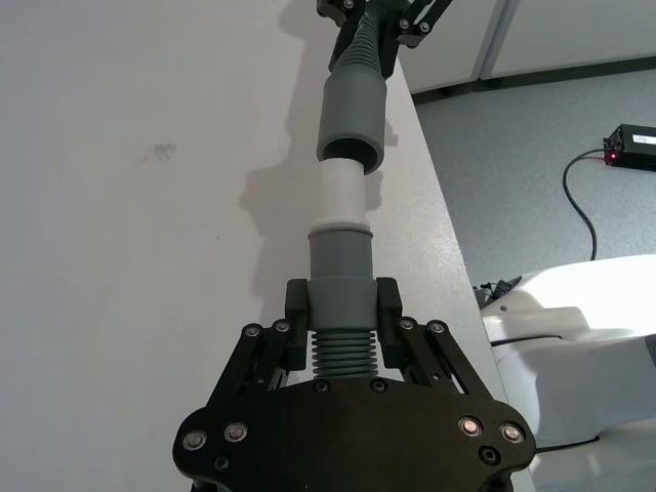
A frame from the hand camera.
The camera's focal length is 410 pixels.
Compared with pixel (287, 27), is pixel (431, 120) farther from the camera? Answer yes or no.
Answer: Yes.
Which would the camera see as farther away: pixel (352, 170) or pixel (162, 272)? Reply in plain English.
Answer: Farther: pixel (162, 272)
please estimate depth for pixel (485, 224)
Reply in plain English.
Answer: Close to 38.0 in.
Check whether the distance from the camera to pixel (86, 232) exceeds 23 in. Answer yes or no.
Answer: No.
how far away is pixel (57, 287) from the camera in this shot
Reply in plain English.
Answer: Roughly 8.9 in.
